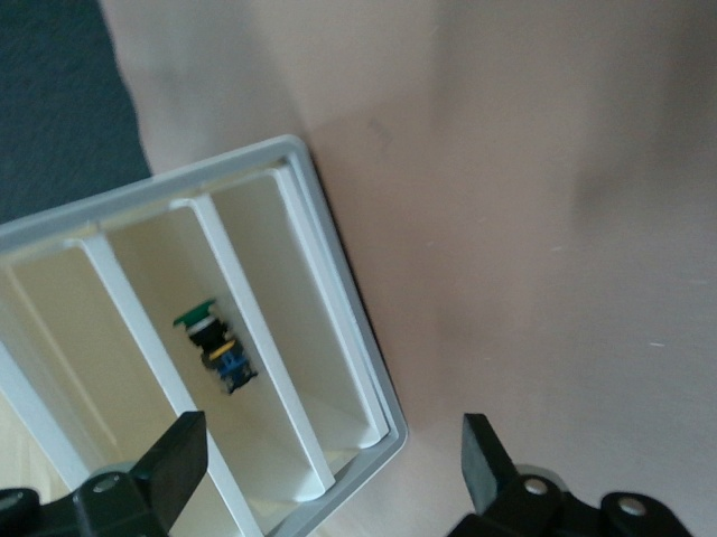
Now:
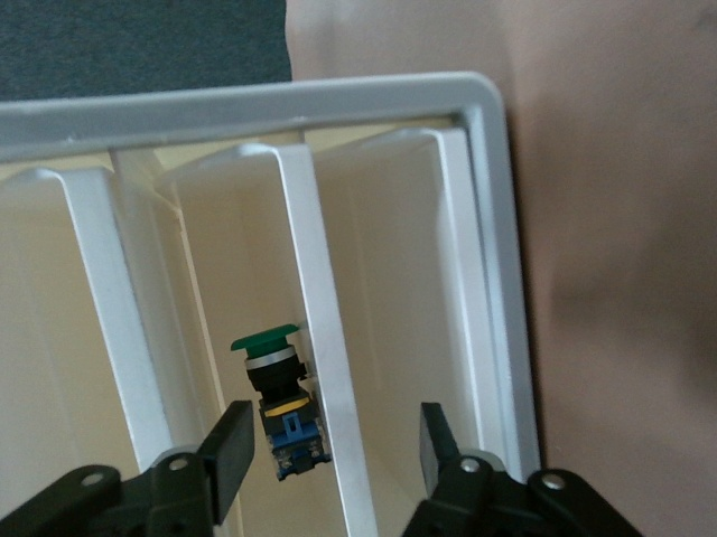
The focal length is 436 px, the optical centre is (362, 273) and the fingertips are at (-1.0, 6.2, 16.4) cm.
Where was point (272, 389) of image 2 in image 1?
[209, 342]
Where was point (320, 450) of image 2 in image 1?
[249, 370]
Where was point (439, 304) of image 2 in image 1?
[301, 269]
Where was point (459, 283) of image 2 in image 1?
[308, 253]
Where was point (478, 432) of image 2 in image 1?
[347, 356]
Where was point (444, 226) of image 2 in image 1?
[291, 222]
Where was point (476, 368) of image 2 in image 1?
[331, 305]
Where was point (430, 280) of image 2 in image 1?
[292, 255]
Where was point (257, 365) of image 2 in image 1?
[194, 331]
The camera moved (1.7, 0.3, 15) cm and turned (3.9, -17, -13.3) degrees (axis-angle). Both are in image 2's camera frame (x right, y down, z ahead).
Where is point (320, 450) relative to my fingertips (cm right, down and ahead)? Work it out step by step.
In image 1: (249, 370)
Lens distortion: small
With the camera's turn undone = (249, 370) rotated by (-3.9, 17, 13.3) degrees = (357, 384)
Parallax in y = 384 - 450 = -66 px
Pixels from centre = 384 - 273 = 111 px
Depth = (focal length · move down - pixels from centre · move ahead) / parallax = (436 · 0.3 - 111 · 15) / (-66) = (130.8 - 1665) / (-66) = -1534.2 / (-66) = 23.2 cm
Right of the camera = (x - centre x) · depth / focal length = (320 - 362) · 23.2 / 436 = -2.2 cm
Down from the camera = (y - centre y) · depth / focal length = (450 - 273) · 23.2 / 436 = 9.4 cm
Offset = (right, down, depth) - fingertips = (-2.2, 9.4, 23.2) - (-1.0, 6.2, 16.4) = (-1.2, 3.2, 6.8) cm
Would closing now pinch that exact spot? no
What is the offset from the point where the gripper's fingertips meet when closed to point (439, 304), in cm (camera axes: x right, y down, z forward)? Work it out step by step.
In image 1: (301, 269)
Lens distortion: small, but there's too little parallax to triangulate reliably
Depth ≈ 21.1 cm
Right of the camera = (x - centre x) · depth / focal length = (439 - 362) · 21.1 / 436 = 3.7 cm
Down from the camera = (y - centre y) · depth / focal length = (304 - 273) · 21.1 / 436 = 1.5 cm
Offset = (right, down, depth) - fingertips = (3.7, 1.5, 21.1) - (-1.0, 6.2, 16.4) = (4.7, -4.7, 4.7) cm
Would closing now pinch that exact spot? no
